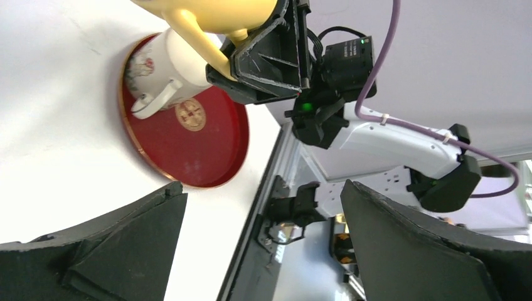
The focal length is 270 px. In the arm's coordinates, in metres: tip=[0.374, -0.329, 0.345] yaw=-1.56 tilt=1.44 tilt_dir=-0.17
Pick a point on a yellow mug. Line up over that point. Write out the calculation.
Yellow mug: at (194, 17)
Where the gripper would land: (54, 240)
Gap right in the image ≈ -0.051 m, after correcting for the viewing angle (in raw pixels, the point is right of the landing spot)
Gap up in the image ≈ 0.100 m
Image right, in the arm's axes = (cos(yaw), sin(yaw)) = (cos(-1.56), sin(-1.56)) = (0.011, -1.000)
Image up, in the arm's axes = (-sin(yaw), cos(yaw)) = (1.000, 0.011)
Move = gap right · image right + gap up · image up = -0.051 · (0.011, -1.000) + 0.100 · (1.000, 0.011) = (0.099, 0.052) m
New position = tip + move = (0.374, -0.329) + (0.099, 0.052) = (0.473, -0.277) m
Distance to move = √(0.099² + 0.052²) = 0.112 m
Lined up before moving (within 0.02 m)? 0.112 ≥ 0.02, so no
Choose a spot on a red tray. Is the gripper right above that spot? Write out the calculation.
Red tray: at (191, 140)
Where the gripper would land: (54, 240)
Gap right in the image ≈ 0.160 m
Gap up in the image ≈ 0.204 m
Image right, in the arm's axes = (cos(yaw), sin(yaw)) = (cos(-1.56), sin(-1.56)) = (0.011, -1.000)
Image up, in the arm's axes = (-sin(yaw), cos(yaw)) = (1.000, 0.011)
Move = gap right · image right + gap up · image up = 0.160 · (0.011, -1.000) + 0.204 · (1.000, 0.011) = (0.206, -0.158) m
New position = tip + move = (0.374, -0.329) + (0.206, -0.158) = (0.580, -0.487) m
Distance to move = √(0.206² + (-0.158)²) = 0.260 m
Lined up (within 0.02 m)? 0.260 ≥ 0.02, so no
